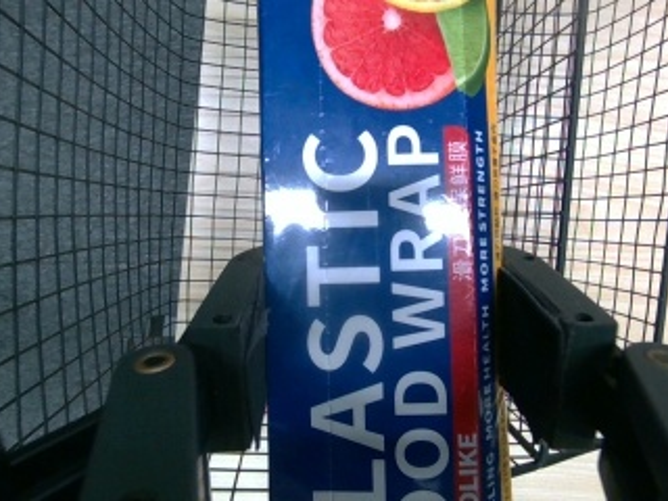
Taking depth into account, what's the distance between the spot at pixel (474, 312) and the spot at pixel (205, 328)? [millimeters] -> It's about 49 millimeters.
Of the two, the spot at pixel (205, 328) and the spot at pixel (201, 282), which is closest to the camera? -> Closer: the spot at pixel (205, 328)
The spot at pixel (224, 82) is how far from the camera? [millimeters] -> 304 millimeters from the camera.
